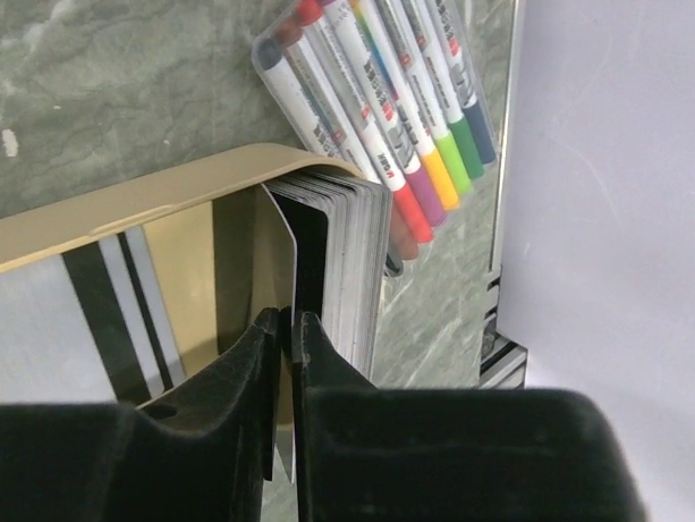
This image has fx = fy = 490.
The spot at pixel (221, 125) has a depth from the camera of 186 mm.
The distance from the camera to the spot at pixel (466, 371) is 403 mm.
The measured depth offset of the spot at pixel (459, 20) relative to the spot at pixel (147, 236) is 75 mm.
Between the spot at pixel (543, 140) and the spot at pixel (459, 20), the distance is 144 mm.
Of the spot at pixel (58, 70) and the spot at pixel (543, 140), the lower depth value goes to the spot at pixel (58, 70).
